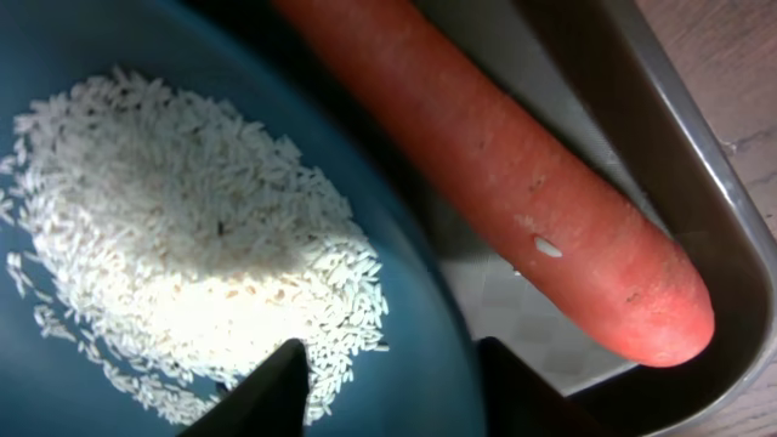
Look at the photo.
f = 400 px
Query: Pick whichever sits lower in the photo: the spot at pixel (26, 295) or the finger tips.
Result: The finger tips
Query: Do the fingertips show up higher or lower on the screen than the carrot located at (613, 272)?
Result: Lower
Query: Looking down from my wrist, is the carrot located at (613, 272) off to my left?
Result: No
